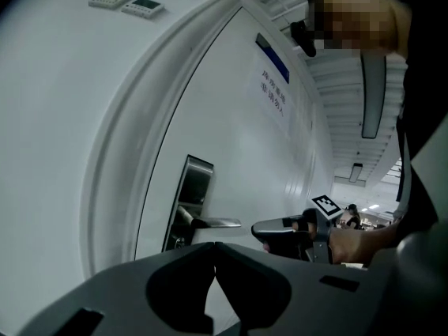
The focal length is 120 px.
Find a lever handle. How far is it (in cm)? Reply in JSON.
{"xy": [196, 222], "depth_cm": 22.6}
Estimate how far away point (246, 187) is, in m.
0.373
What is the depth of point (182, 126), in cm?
23.6
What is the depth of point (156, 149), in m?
0.215
